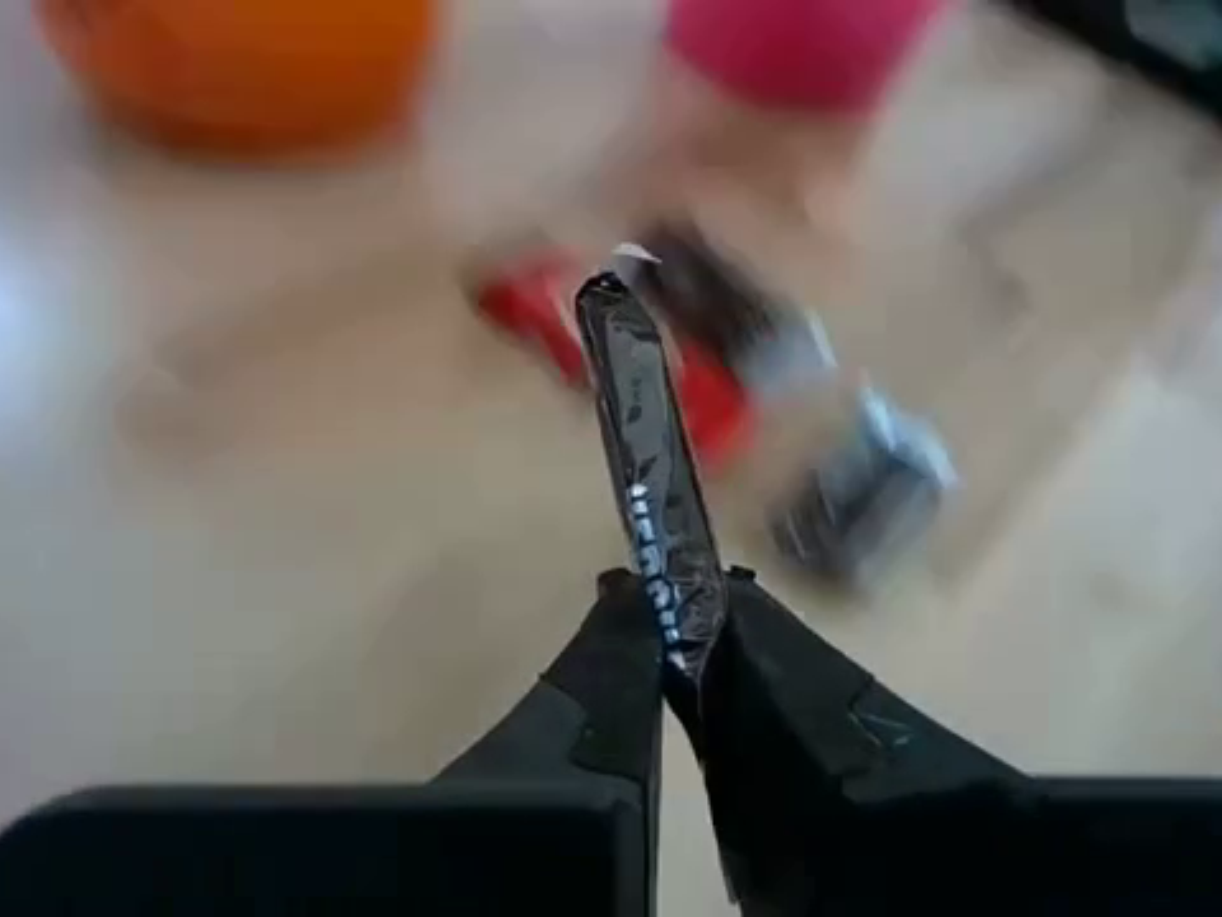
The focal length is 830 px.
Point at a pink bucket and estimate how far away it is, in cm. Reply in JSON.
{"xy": [795, 52], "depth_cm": 33.3}
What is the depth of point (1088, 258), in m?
0.345
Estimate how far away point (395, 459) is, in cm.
20.1
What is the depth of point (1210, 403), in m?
0.299
